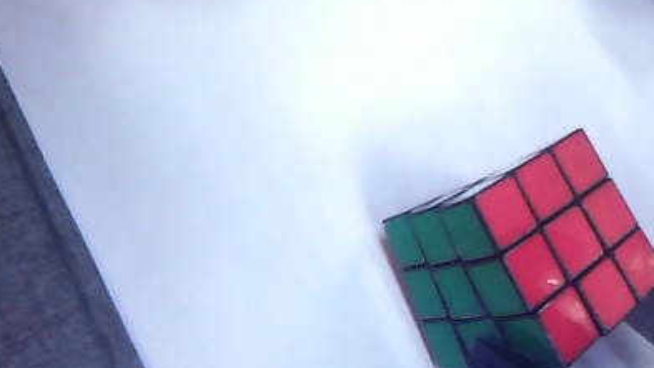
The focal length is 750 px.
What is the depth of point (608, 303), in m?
0.23
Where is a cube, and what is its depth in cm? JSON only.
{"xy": [531, 258], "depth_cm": 22.6}
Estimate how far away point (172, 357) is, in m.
0.24
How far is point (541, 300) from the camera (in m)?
0.22
